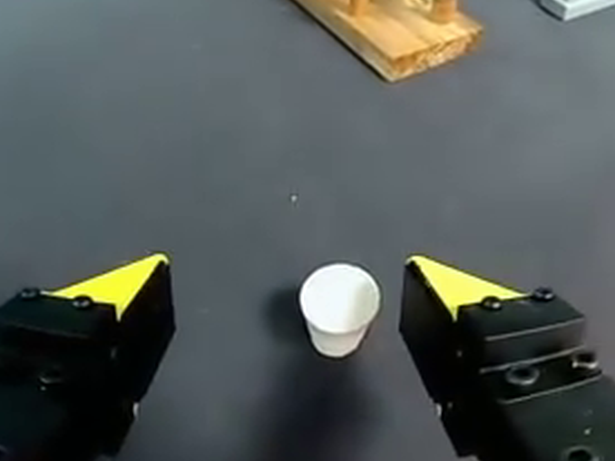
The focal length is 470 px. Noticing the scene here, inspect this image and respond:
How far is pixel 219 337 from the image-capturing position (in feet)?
0.491

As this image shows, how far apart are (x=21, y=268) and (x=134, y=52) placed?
14.4 cm

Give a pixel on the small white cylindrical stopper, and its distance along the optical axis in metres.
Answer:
(342, 306), 0.127 metres

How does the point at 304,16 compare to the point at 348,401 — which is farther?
the point at 304,16

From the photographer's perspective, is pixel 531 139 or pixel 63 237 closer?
pixel 63 237

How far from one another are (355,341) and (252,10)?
0.217m

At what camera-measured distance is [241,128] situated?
0.205 meters

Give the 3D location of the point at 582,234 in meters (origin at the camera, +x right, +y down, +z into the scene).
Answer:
(0.111, 0.009, 0.169)

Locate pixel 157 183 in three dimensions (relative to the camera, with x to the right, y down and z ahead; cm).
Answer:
(-6.1, -1.7, 18.5)

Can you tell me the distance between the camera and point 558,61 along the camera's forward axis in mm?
238

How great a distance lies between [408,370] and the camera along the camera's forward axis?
0.143 metres

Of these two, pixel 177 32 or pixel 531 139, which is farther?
pixel 177 32

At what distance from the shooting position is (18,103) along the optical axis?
212 mm

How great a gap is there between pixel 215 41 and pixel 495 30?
0.172 meters

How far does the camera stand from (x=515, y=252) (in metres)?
0.167

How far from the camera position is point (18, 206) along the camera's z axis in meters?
0.174

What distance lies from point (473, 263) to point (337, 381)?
0.065 metres

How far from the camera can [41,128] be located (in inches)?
7.94
